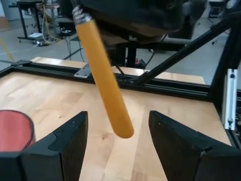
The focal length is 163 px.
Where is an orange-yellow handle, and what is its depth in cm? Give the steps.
Pixel: (106, 75)
Endpoints: (84, 22), (126, 138)
Size in pixels = √((126 − 84)² + (138 − 22)²) = 123 px
Actual size ≈ 8.7 cm
Distance = focal length × actual size ÷ size in pixels = 163 × 8.7 ÷ 123 = 11.5 cm
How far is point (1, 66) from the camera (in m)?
3.110
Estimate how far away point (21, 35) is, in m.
5.188
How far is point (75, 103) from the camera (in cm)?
47.0
